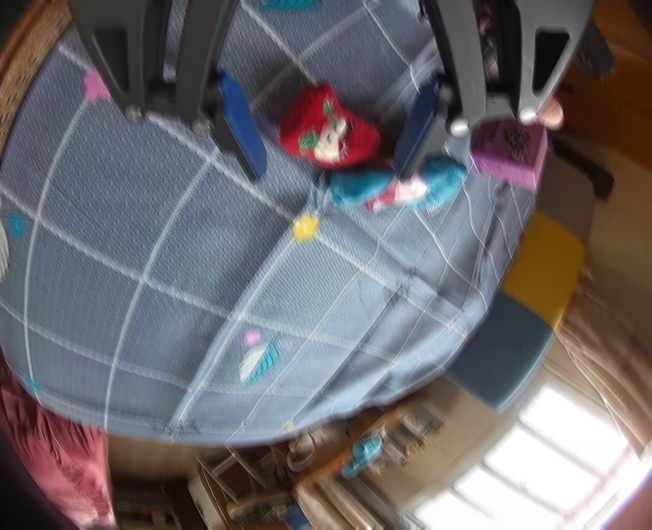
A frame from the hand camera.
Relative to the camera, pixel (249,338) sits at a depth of 23.7 cm.
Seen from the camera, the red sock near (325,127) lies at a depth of 15.5 cm.
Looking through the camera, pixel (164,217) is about 14.7 cm away.
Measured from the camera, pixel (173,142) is 13.0 cm away.
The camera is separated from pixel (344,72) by 17.8 cm.
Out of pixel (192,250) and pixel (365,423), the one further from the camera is pixel (365,423).
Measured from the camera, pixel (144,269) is 15.0 cm away.
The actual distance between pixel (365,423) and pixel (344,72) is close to 83.0 cm.
